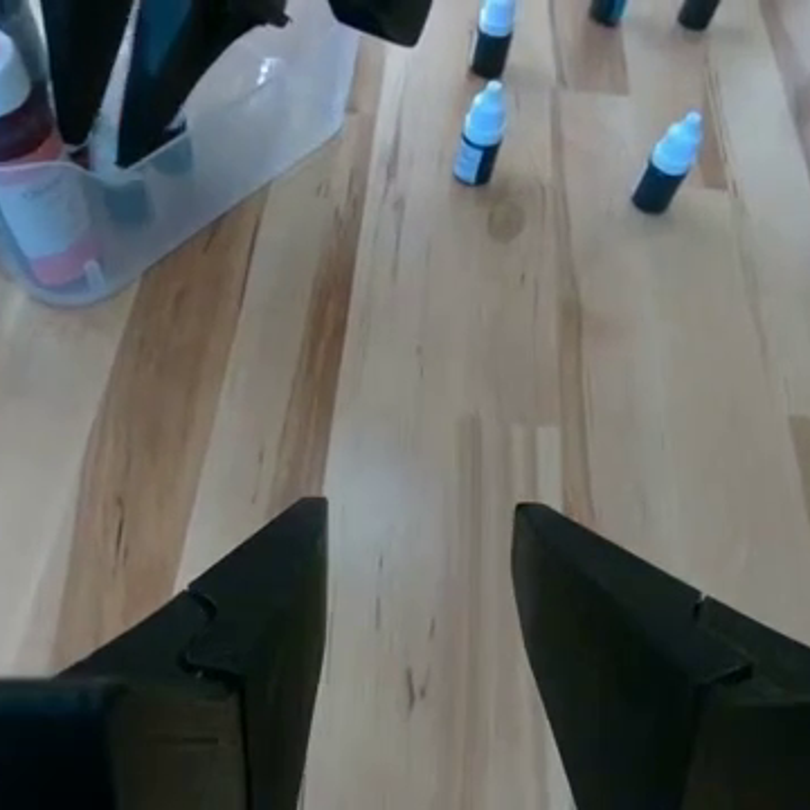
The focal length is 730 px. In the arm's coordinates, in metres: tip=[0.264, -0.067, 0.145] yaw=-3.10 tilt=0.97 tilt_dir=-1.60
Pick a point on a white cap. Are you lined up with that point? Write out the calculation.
White cap: pixel (673, 154)
Where the gripper would land if it went straight down: (357, 740)
Offset right in the image: about 0.136 m
Offset up in the image: about 0.235 m
Image right, in the arm's axes = (cos(yaw), sin(yaw)) = (cos(-3.10), sin(-3.10)) = (-0.999, -0.042)
Image up, in the arm's axes = (-sin(yaw), cos(yaw)) = (0.042, -0.999)
Move = offset right * image right + offset up * image up = 0.136 * (-0.999, -0.042) + 0.235 * (0.042, -0.999) = (-0.126, -0.240) m
Goal = tip + move = (0.264, -0.067) + (-0.126, -0.240) = (0.138, -0.307) m
Length of the move = sqrt((-0.126)^2 + (-0.240)^2) = 0.271 m
Lined up (within 0.02 m)? 0.271 >= 0.02, so no
